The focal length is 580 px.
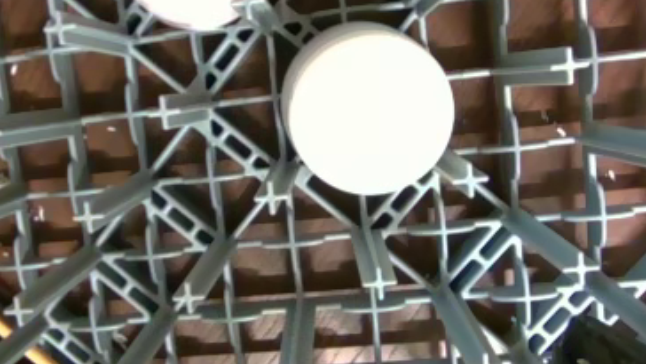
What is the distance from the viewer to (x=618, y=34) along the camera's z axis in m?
0.299

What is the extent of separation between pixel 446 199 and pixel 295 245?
8.3 centimetres

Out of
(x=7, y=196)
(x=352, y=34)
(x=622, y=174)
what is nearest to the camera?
(x=352, y=34)

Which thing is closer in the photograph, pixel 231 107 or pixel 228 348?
pixel 231 107

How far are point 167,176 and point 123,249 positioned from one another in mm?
49

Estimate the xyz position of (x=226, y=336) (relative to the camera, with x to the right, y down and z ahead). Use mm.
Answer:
(-55, 87, 326)

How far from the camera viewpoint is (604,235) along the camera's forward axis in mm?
300

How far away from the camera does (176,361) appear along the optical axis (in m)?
0.322

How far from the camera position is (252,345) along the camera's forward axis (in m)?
0.327

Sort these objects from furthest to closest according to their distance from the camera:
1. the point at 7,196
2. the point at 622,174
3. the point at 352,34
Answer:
the point at 622,174
the point at 7,196
the point at 352,34

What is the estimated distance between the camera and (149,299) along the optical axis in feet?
1.029

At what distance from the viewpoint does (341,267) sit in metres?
0.320

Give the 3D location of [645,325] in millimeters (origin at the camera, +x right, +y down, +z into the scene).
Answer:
(135, 60, 260)

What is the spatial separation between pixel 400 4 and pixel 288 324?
0.170 metres

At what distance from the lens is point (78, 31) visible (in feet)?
0.729

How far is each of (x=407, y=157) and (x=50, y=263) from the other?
22.4 centimetres

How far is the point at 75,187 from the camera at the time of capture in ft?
0.969

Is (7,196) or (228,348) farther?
(228,348)

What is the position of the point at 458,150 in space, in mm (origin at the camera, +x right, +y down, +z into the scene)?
(68, -17, 303)

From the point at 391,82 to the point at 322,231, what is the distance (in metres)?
0.143

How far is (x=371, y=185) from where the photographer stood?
0.636 ft

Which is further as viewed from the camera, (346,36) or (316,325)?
(316,325)

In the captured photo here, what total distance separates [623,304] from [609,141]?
0.244 feet
